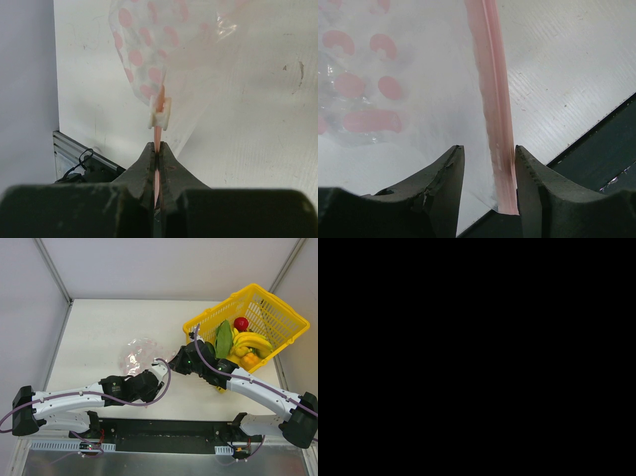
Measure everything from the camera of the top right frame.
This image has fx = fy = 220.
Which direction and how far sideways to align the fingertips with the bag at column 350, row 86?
Left by 157 millimetres

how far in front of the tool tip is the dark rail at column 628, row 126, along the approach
~81 millimetres

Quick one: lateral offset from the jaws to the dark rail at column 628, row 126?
Right by 162 millimetres

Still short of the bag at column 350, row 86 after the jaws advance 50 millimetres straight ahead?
Yes

